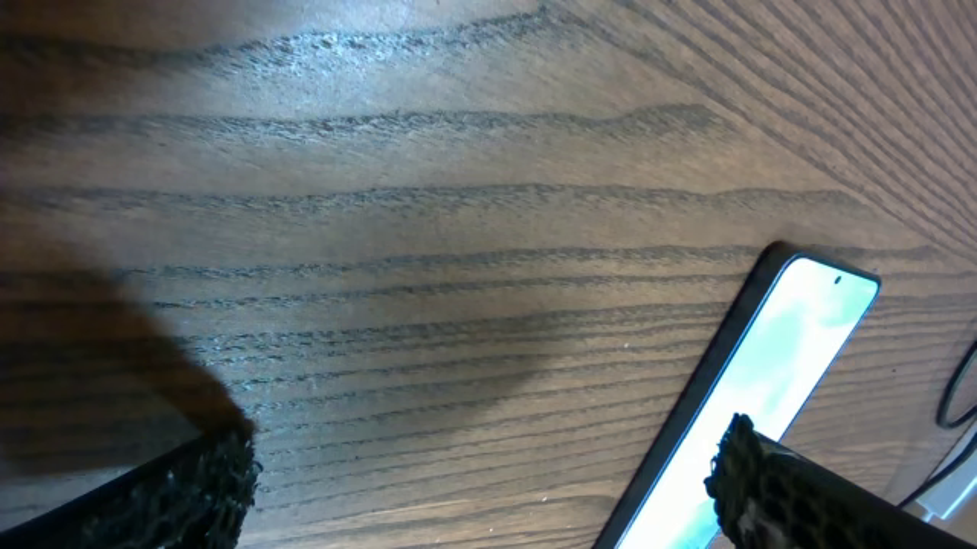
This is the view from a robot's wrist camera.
Projected onto the approach axis, the distance from the fingertips to the phone at (x=805, y=298) comes to 7.4 cm.
I need to move sideways to line up with the phone at (x=805, y=298), and the move is 10.6 cm to the right.
